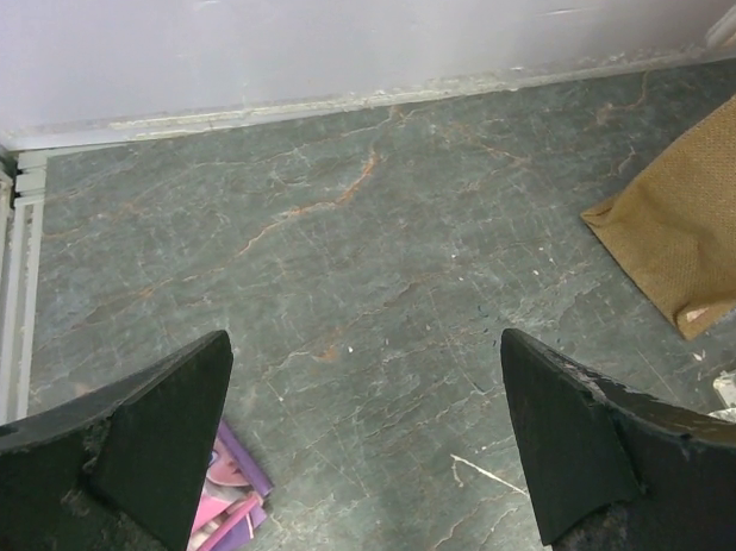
What's the camera's distance to point (16, 235)? Round it.
That's 18 inches.
What's the camera's distance to point (6, 211)? Round it.
That's 19 inches.
What's the camera's distance to point (669, 124)? Round it.
That's 20 inches.
What's the camera's distance to point (496, 226)? Round it.
That's 18 inches.
What's the camera's distance to point (144, 102)? Round it.
That's 19 inches.
What's the camera's distance to point (387, 231)? Round it.
That's 18 inches.
